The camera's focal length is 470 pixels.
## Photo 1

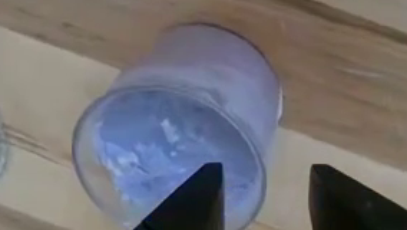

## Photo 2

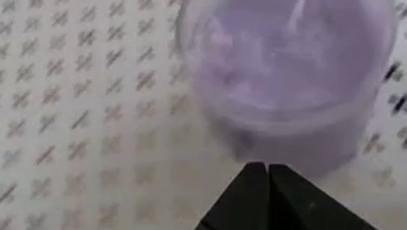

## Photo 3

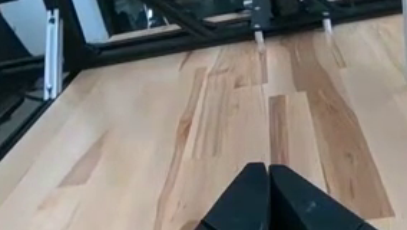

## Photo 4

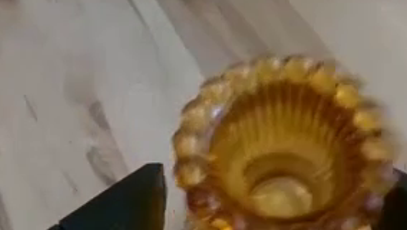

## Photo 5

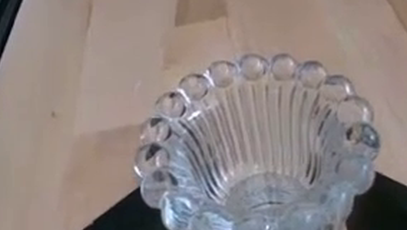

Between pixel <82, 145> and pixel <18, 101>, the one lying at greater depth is pixel <18, 101>.
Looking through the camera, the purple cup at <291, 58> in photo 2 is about 11.2 cm away.
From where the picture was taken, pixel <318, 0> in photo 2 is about 11.6 cm away.
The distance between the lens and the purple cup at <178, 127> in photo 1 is 12.8 cm.
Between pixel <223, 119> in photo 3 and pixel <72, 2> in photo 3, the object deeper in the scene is pixel <72, 2> in photo 3.
